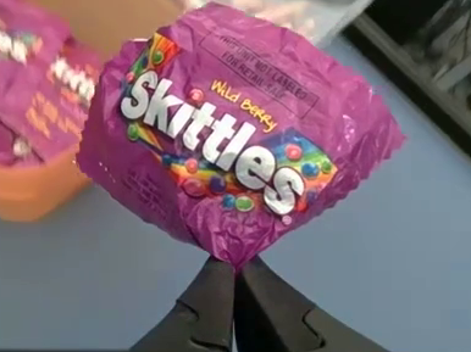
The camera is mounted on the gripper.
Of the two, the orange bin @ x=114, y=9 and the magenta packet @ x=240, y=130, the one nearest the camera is the magenta packet.
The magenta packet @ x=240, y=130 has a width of 0.073 metres.
